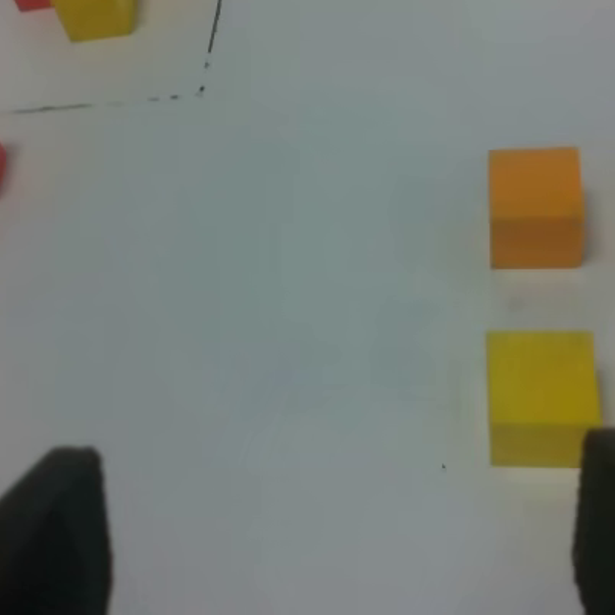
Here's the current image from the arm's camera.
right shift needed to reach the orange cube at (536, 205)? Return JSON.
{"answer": true}
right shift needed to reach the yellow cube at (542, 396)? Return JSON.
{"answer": true}
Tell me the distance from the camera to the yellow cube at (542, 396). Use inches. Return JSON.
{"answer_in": 13.9}
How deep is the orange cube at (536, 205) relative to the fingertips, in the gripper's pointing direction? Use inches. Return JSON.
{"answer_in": 11.1}
